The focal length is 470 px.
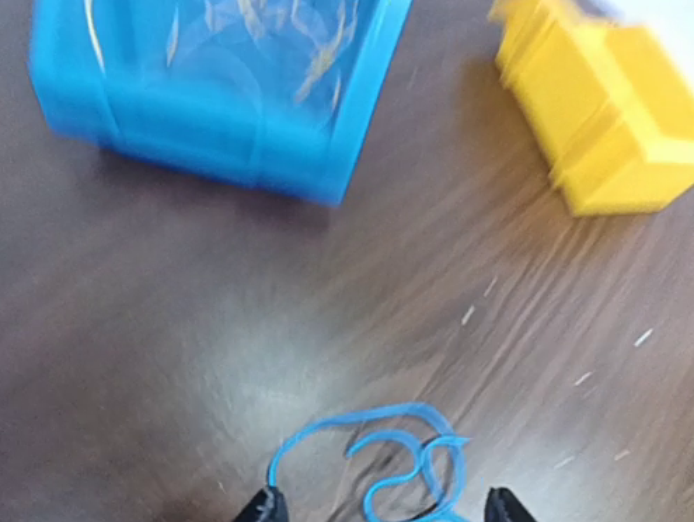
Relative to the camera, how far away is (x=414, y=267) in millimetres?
237

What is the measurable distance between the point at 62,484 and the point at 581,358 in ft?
0.864

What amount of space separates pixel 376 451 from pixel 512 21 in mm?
295

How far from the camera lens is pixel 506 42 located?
31.0 cm

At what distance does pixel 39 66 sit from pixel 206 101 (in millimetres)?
81

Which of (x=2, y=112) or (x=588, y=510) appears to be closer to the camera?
(x=588, y=510)

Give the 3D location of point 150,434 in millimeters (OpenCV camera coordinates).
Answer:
(-82, 71, 176)

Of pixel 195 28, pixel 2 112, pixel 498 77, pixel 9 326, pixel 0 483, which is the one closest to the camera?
pixel 0 483

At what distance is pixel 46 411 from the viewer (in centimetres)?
16.8

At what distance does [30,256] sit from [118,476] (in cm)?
11.1

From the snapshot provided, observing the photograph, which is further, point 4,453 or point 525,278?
point 525,278

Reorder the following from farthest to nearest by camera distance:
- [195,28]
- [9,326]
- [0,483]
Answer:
[195,28] → [9,326] → [0,483]

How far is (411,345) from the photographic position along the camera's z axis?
219 mm

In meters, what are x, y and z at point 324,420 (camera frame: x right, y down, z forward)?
(-0.010, 0.068, 0.195)

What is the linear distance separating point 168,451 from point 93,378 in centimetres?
4.5

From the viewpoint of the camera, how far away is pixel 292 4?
0.982 feet

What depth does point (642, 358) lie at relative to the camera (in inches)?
9.66

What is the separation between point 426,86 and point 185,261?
0.195 meters

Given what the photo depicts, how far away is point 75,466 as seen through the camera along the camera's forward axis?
162 millimetres

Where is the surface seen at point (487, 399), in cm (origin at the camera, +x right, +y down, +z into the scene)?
(6.7, 6.7, 21.5)

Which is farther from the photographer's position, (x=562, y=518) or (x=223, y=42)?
(x=223, y=42)

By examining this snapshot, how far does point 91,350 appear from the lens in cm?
18.5

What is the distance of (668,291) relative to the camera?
0.275 m
